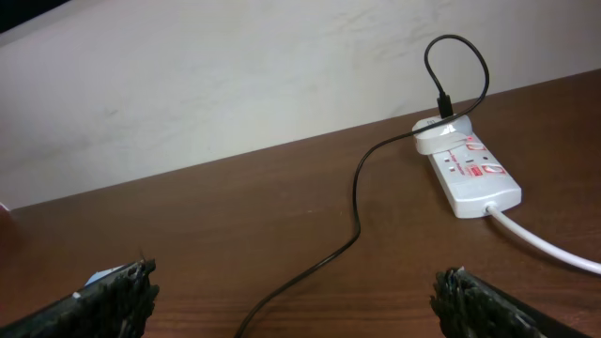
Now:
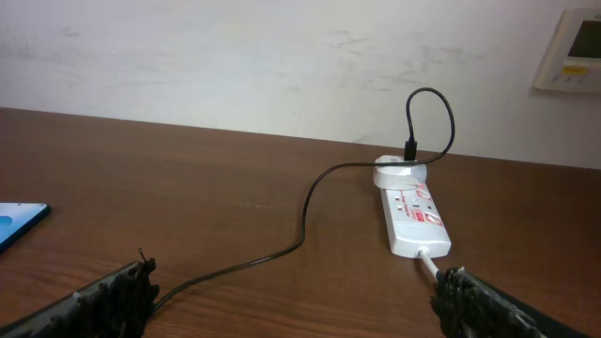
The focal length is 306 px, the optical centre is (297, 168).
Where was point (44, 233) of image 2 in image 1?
hidden
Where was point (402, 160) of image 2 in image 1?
[439, 118]
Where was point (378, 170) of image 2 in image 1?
[418, 137]
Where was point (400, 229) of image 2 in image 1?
[458, 191]
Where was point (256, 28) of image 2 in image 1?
[257, 45]
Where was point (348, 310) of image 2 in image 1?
[425, 288]
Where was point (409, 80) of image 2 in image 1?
[423, 35]
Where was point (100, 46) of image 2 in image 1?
[135, 114]
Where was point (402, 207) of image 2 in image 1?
[454, 168]
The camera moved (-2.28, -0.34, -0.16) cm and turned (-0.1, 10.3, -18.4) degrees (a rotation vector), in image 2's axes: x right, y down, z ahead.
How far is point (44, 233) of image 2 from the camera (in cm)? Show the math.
In image 1: hidden, so can't triangulate
Estimated depth ≈ 35.3 cm
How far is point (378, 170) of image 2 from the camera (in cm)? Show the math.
In image 1: (418, 137)
Lens distortion: small
With the camera's turn undone = (418, 137) rotated by (0.1, -10.3, 18.4) degrees = (362, 167)
Parallax in x = 362 - 378 = -16 px
Pixels from centre = 362 - 297 = 65 px
Depth = (focal length · move right - pixels from centre · move ahead) / parallax = (306 · (-2.28) - 65 · (-0.16)) / (-16) = (-697.68 - (-10.4)) / (-16) = -687.28 / (-16) = 43.0 cm
